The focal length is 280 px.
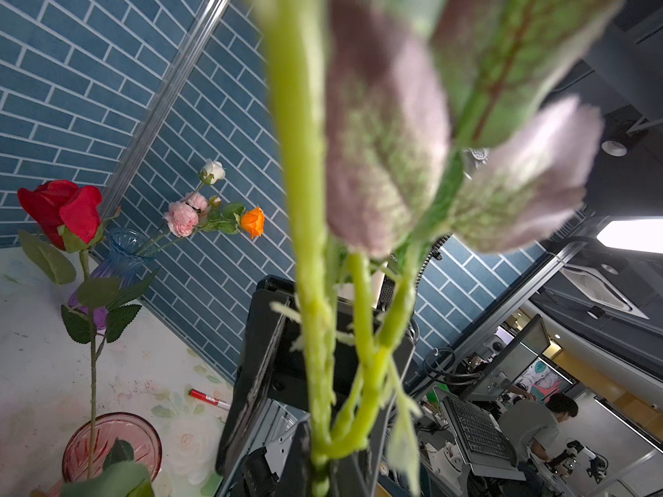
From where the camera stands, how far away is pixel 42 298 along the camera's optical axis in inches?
23.27

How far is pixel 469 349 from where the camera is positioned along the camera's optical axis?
75.8 centimetres

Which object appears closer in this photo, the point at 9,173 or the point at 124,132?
the point at 9,173

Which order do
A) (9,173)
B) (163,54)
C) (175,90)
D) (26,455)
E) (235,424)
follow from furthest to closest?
(175,90) > (163,54) > (9,173) > (26,455) > (235,424)

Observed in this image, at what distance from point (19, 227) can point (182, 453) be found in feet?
2.138

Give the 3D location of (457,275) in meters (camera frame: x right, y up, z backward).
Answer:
(0.339, -0.073, -0.770)

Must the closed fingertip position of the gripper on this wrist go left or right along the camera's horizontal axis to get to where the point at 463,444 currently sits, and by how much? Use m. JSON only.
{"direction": "right", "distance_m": 0.322}

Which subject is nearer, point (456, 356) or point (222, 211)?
point (222, 211)

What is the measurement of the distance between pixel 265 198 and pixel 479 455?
33.32 inches

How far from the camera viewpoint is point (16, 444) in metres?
0.385

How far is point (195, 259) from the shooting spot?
2.742 ft

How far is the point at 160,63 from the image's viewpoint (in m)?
0.727

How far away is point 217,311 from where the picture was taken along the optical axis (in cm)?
84.5

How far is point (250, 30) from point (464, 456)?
1.117 m

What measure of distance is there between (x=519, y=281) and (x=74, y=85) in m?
1.120

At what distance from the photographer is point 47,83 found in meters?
0.543

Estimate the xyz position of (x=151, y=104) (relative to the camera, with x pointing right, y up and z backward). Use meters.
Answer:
(-0.499, 0.368, -0.774)

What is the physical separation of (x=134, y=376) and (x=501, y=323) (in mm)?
933

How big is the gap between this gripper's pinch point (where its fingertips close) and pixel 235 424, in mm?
40

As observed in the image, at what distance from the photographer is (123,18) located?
1.957ft

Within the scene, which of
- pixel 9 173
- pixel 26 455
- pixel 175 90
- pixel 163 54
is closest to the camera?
pixel 26 455

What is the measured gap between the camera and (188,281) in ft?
2.773

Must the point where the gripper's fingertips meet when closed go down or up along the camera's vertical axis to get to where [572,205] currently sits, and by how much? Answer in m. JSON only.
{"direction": "up", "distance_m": 0.066}

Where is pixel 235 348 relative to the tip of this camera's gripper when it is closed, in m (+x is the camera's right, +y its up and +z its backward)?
(-0.300, -0.240, -0.762)

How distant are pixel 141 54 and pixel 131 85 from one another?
0.240 feet

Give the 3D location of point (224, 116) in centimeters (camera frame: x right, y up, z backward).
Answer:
(-29.9, 33.7, -78.4)

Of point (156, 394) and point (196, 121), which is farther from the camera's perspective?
point (196, 121)
